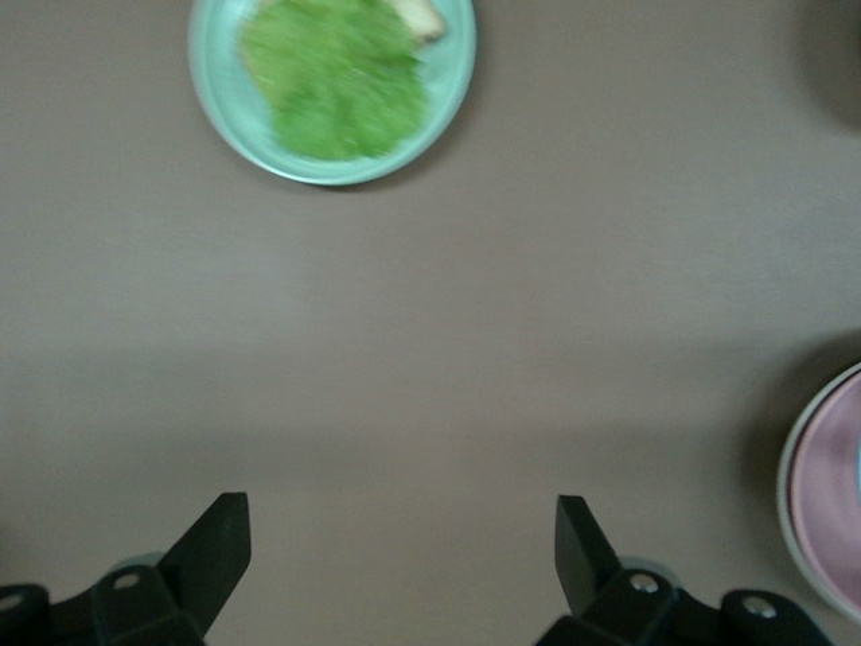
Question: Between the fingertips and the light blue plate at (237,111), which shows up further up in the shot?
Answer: the light blue plate at (237,111)

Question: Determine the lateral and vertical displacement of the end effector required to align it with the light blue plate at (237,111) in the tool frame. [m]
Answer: left by 0.135m, up by 0.202m

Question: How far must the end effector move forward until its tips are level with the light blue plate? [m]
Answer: approximately 0.235m

